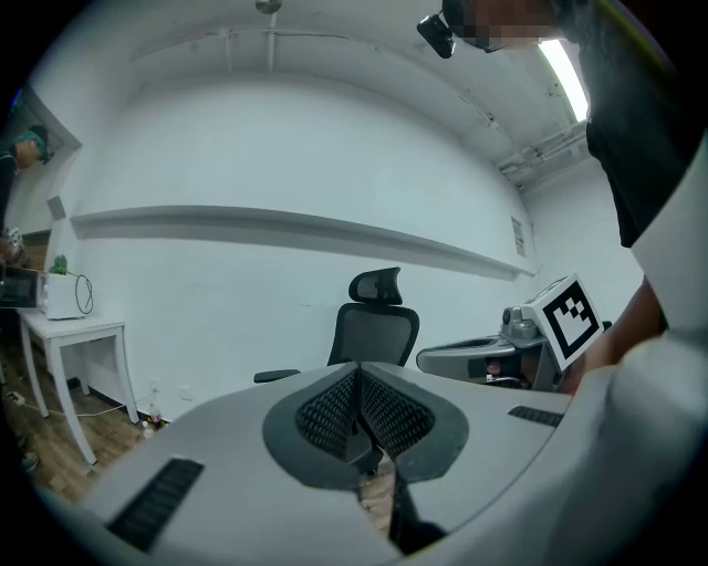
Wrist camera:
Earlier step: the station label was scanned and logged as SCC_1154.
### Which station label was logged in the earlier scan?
SCC_1154

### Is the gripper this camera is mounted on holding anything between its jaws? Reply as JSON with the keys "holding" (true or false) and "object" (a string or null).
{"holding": false, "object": null}

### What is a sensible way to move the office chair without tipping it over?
Push it slowly by the backrest.

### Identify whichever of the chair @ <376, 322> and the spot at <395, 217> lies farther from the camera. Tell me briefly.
Probably the spot at <395, 217>.

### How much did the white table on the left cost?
Can't tell from the photo.

